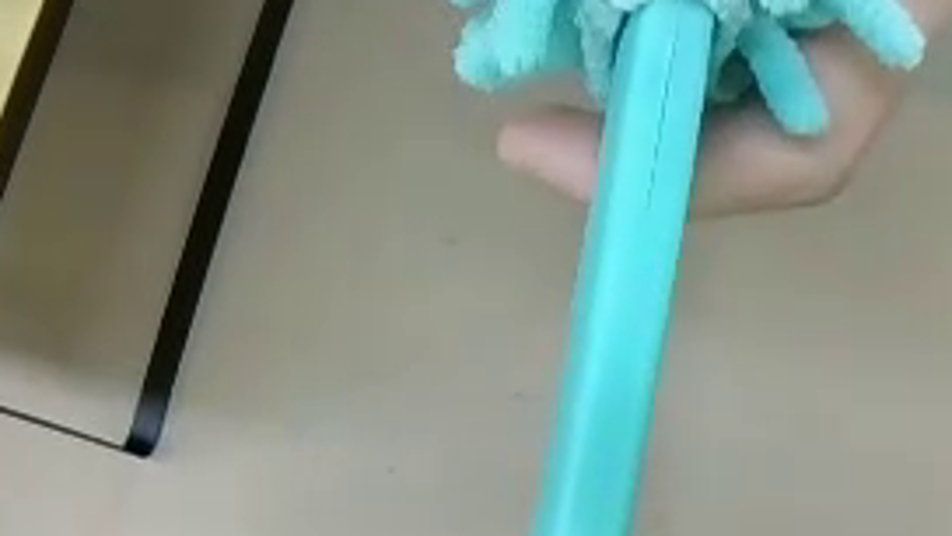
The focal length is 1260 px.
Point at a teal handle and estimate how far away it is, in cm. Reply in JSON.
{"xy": [656, 103], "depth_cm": 14.0}
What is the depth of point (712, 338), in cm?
43.8
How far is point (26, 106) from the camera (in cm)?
32.2
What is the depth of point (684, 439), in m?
0.43
